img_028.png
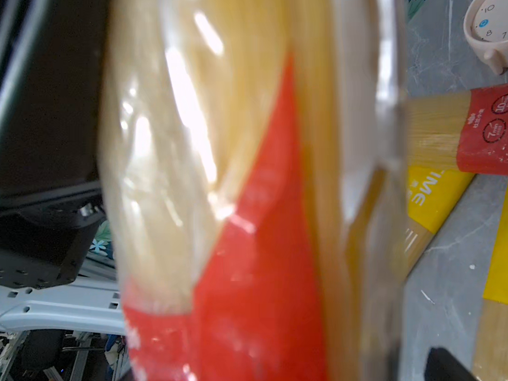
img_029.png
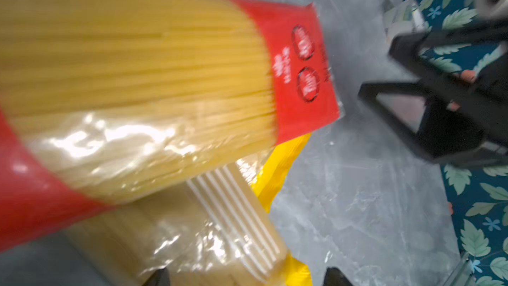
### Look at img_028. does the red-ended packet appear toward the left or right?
right

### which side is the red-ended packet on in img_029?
left

